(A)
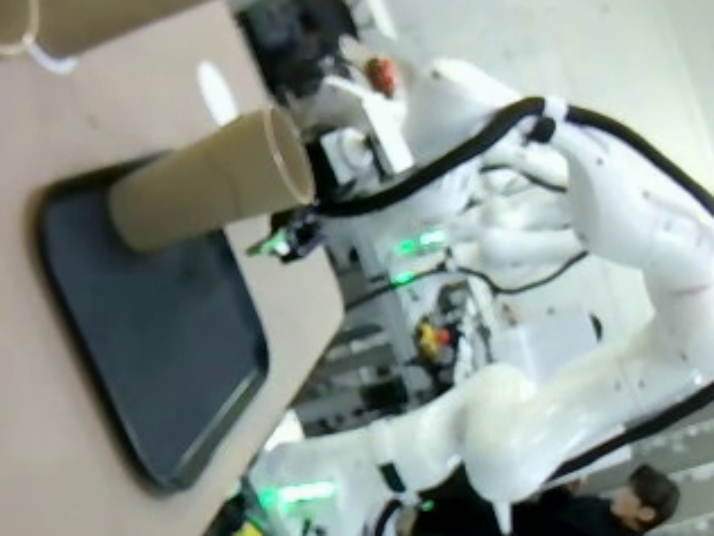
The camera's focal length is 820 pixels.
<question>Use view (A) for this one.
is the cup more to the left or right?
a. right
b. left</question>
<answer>b</answer>
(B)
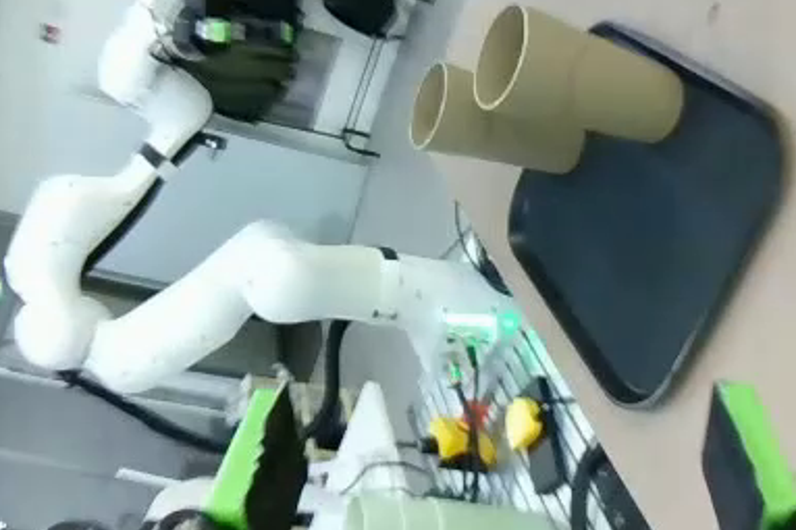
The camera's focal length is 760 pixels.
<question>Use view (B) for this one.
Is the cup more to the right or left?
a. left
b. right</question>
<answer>b</answer>
